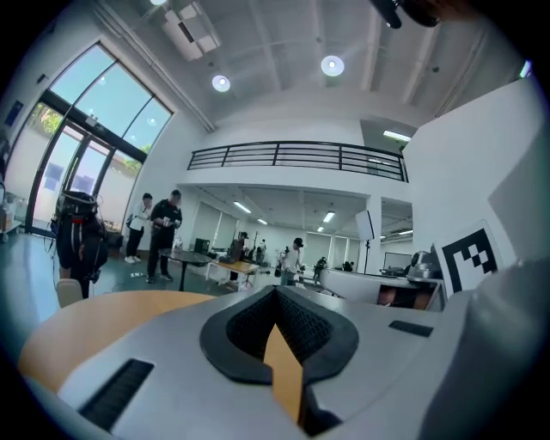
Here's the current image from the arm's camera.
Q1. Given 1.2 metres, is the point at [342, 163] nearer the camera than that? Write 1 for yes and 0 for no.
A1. 0

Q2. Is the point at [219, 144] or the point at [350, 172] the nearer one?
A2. The point at [350, 172].

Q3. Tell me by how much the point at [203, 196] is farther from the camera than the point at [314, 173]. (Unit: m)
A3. About 2.15 metres.

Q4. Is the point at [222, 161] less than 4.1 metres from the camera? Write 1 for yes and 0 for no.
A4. 1

